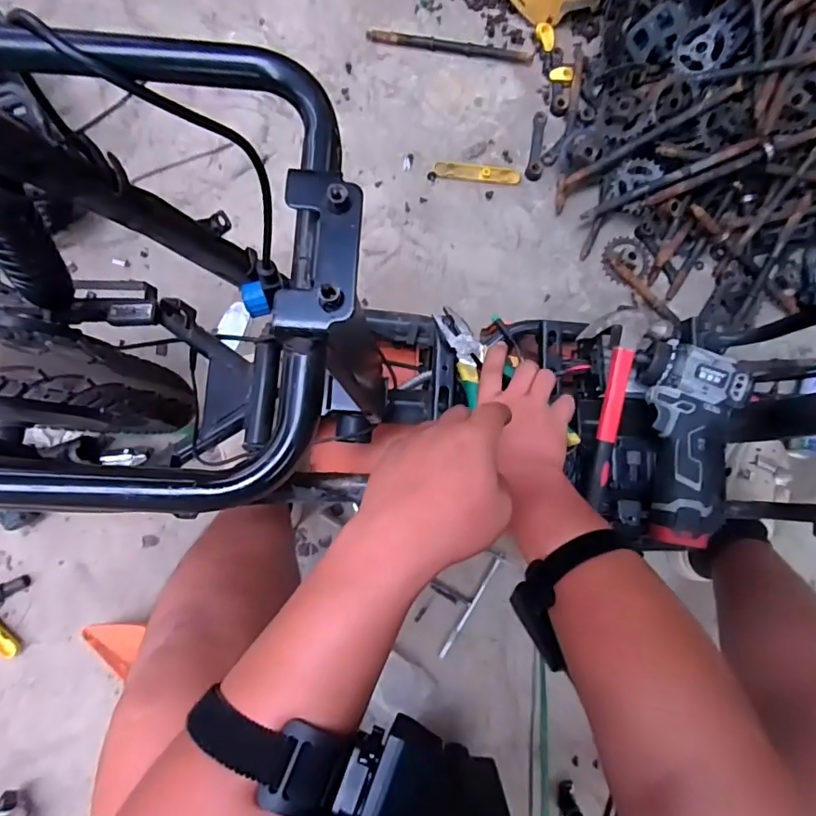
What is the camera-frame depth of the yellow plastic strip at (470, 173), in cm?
90.7
